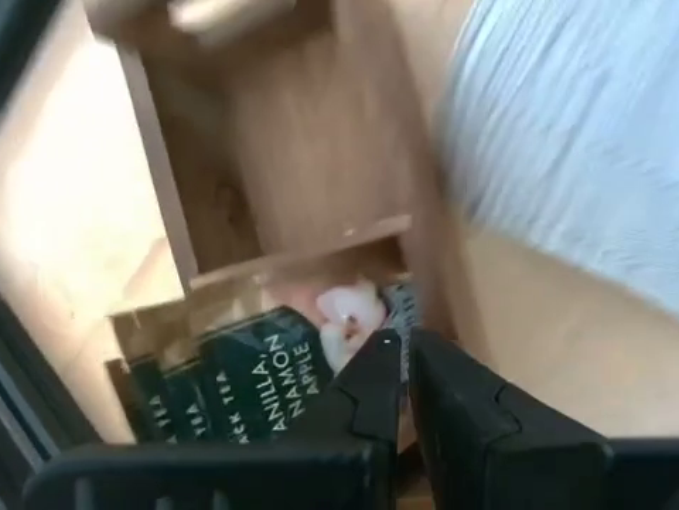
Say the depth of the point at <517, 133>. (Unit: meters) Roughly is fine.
It's about 0.13m away.

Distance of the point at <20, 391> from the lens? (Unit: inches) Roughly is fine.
It's 8in away.

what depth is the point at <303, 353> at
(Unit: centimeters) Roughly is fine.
Looks like 11cm.

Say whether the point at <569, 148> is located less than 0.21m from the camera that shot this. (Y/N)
Y.

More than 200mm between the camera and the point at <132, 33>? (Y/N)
N.

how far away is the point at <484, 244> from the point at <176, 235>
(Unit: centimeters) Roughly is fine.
They're about 9cm apart.

